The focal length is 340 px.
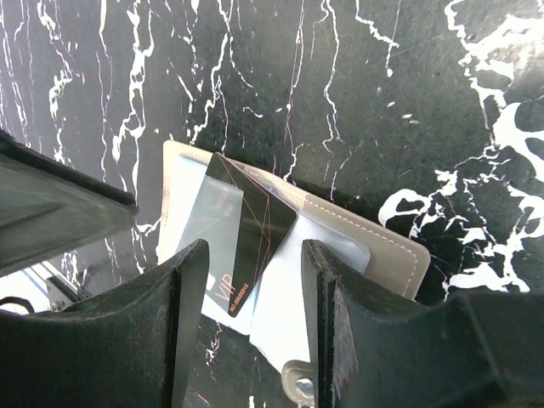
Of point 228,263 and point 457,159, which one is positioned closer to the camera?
point 457,159

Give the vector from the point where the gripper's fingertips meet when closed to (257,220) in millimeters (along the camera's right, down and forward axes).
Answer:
(1, -10, 17)

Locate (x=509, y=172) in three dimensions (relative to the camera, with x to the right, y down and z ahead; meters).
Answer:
(0.079, -0.011, 0.111)

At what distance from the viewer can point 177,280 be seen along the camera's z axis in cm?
9.5

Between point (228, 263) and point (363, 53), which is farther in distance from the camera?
point (228, 263)

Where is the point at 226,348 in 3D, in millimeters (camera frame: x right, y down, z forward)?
(-32, 99, 233)

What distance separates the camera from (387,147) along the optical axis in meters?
0.133

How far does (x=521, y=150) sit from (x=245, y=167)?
0.117m

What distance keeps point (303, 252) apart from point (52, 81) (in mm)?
292

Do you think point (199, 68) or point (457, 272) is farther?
point (199, 68)

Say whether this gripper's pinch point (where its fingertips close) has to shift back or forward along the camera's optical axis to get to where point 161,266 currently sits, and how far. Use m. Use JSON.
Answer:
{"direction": "back", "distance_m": 0.044}

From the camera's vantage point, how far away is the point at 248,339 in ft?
0.707

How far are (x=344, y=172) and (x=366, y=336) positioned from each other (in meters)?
0.099

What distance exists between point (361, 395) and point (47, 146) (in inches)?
14.91

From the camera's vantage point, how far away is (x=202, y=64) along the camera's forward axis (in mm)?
182

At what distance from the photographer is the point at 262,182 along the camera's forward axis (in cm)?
16.7

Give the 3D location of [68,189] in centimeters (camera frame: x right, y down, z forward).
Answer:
(-10.6, -0.9, 17.2)

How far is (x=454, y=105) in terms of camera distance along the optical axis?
0.116 meters

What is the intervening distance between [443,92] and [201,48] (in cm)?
12.6

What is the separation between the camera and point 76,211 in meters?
0.171

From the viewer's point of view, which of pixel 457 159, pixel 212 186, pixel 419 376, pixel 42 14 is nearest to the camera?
pixel 419 376

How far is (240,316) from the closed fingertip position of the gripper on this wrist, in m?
0.063

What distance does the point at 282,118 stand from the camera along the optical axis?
0.159 m

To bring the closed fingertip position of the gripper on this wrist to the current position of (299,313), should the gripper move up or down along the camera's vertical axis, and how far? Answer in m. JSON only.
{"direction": "down", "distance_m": 0.036}

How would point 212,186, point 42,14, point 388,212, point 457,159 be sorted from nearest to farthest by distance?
point 457,159
point 388,212
point 212,186
point 42,14

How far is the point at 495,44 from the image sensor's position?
10.5cm

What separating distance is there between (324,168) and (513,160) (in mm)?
71
